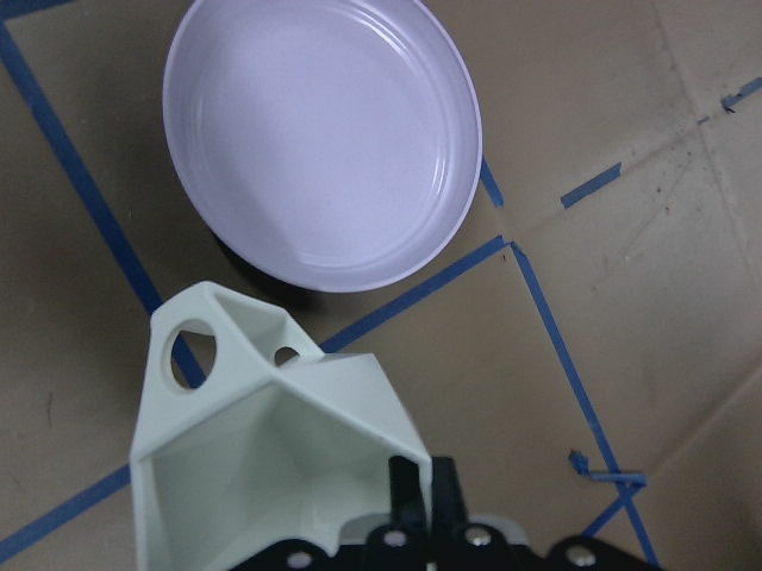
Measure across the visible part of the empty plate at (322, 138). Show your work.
True span ~ 19.5 cm
Opposite edges: (168, 146), (482, 146)
Apparent span = 482 - 168 = 314 px
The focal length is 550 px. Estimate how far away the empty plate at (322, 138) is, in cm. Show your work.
Distance = focal length * true span / apparent span = 550 * 19.5 / 314 = 34.2 cm
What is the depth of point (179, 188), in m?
0.310
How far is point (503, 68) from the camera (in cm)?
40.8
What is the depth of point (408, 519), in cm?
12.3
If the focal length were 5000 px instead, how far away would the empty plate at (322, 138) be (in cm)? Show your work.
Distance = focal length * true span / apparent span = 5000 * 19.5 / 314 = 310.5 cm
